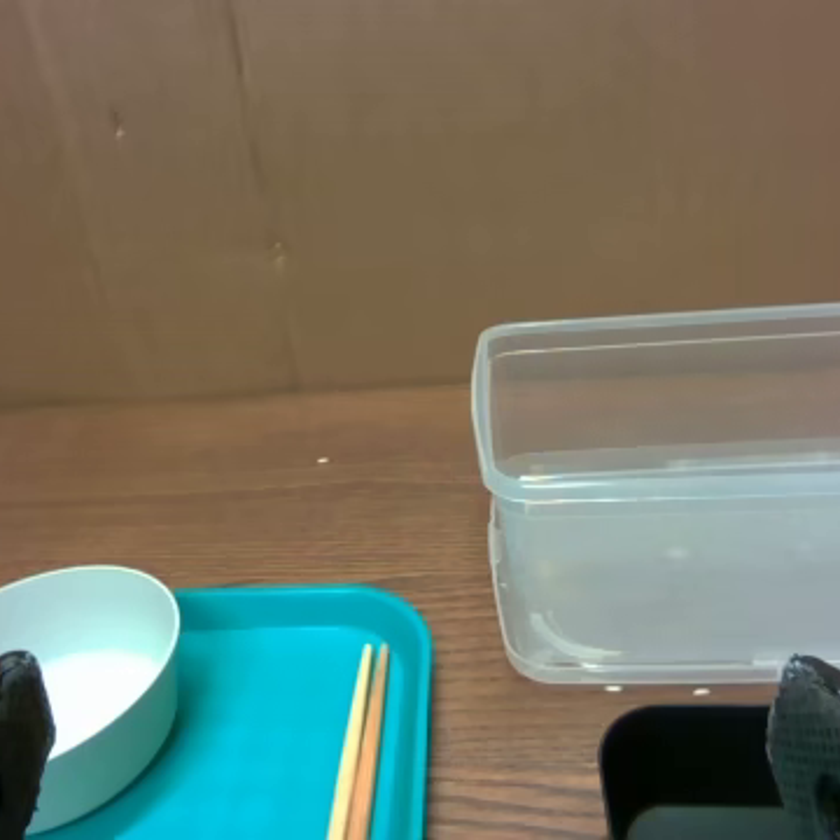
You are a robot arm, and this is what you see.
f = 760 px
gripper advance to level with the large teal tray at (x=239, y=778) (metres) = 0.144
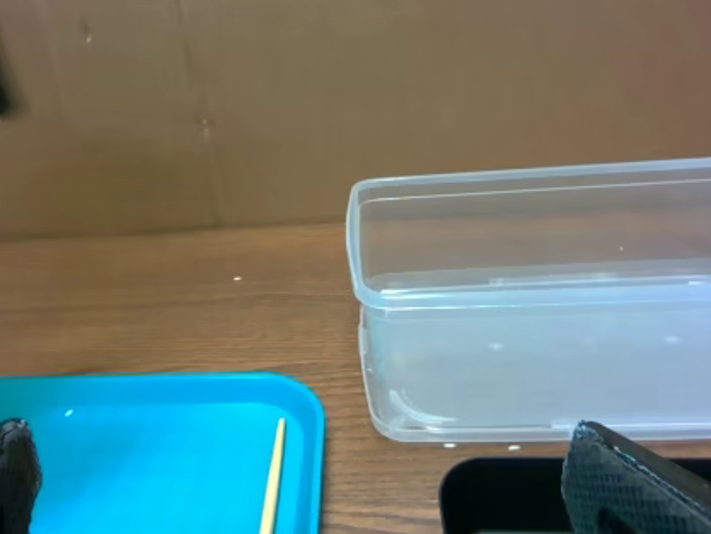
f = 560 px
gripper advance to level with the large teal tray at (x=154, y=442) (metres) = 0.197
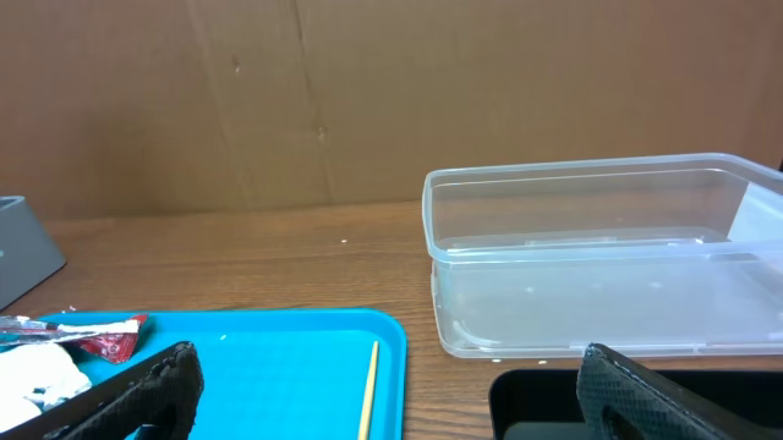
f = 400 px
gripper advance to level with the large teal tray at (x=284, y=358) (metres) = 0.197
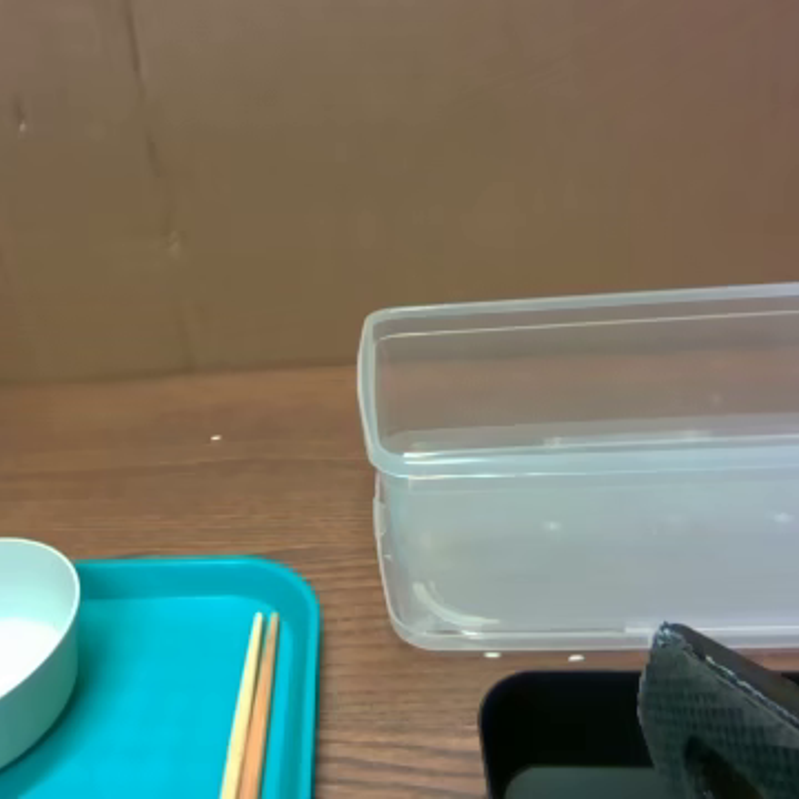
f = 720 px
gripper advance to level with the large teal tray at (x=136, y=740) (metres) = 0.144
